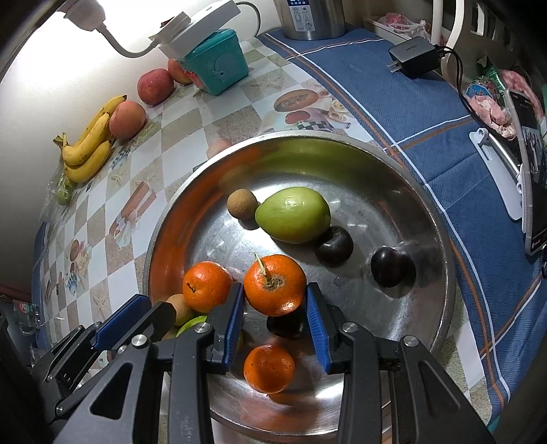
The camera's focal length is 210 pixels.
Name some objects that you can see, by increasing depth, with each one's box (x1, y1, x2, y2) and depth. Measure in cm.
1. dark plum: [370, 246, 416, 288]; 12.0 cm
2. dark plum: [266, 305, 307, 340]; 12.9 cm
3. green fruit: [255, 187, 331, 244]; 13.1 cm
4. dark plum: [314, 226, 354, 267]; 13.5 cm
5. round metal tray: [143, 131, 455, 442]; 15.0 cm
6. red peach: [109, 100, 146, 140]; 25.1 cm
7. red peach: [167, 59, 192, 86]; 25.5 cm
8. red peach: [137, 68, 174, 106]; 26.2 cm

